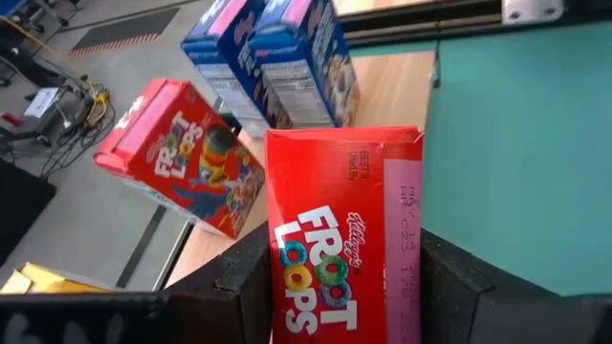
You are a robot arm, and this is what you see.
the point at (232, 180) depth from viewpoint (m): 0.26
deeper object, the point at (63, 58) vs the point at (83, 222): point at (63, 58)
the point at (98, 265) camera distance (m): 1.56
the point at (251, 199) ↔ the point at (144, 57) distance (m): 2.93
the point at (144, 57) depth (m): 2.66
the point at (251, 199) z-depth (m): 0.28
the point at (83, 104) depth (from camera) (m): 2.47
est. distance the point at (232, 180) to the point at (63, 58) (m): 4.24
